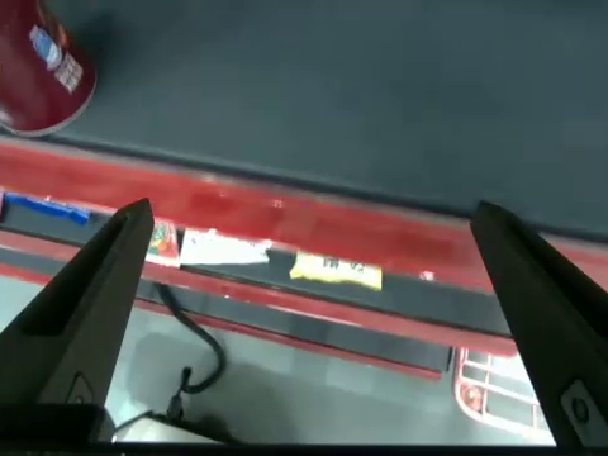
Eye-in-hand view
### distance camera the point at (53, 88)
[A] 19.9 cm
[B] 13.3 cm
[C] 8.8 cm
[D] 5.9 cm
[A]

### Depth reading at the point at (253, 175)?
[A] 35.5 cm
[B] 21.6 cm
[B]

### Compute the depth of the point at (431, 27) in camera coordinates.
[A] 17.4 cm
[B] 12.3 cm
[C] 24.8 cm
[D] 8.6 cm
[C]

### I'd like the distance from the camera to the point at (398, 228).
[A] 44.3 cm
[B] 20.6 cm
[B]

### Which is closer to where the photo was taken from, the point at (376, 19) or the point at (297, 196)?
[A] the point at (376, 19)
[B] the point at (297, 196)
[B]

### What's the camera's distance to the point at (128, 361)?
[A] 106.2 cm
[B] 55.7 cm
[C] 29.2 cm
[A]

